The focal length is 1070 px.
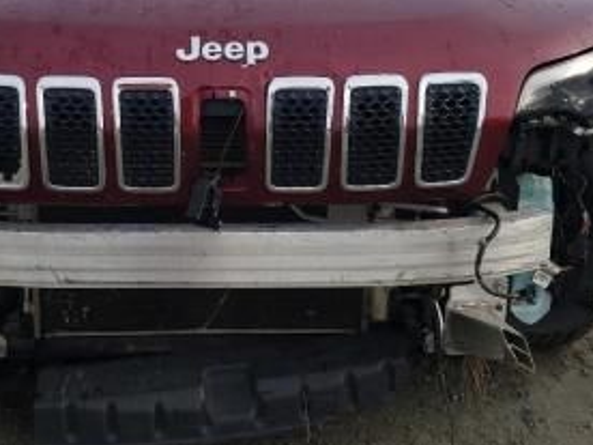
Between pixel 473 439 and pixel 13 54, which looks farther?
pixel 473 439

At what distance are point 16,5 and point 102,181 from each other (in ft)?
1.40

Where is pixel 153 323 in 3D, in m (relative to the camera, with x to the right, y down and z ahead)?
(-0.32, 0.22, 2.39)

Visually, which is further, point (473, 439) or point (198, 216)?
point (473, 439)

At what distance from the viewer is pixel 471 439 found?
2758 millimetres

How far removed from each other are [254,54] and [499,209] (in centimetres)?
62

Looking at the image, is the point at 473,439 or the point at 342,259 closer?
the point at 342,259

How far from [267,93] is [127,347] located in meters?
0.69

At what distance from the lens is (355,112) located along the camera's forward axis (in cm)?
216

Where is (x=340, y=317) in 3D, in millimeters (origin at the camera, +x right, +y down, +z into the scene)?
(95, 208, 2432)

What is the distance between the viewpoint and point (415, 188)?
88.9 inches

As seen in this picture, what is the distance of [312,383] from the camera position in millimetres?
2414

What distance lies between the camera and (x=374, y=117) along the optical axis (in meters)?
2.17

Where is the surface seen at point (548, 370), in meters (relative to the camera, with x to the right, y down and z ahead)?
(0.69, 0.40, 3.08)

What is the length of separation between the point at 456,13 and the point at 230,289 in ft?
2.49

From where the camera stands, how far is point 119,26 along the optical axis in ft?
7.03

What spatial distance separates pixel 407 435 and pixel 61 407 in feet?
2.94

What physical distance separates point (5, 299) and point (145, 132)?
1.80 feet

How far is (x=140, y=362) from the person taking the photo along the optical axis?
2.43 metres

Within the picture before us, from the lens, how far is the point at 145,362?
2.43m

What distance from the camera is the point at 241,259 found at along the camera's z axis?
2133 mm
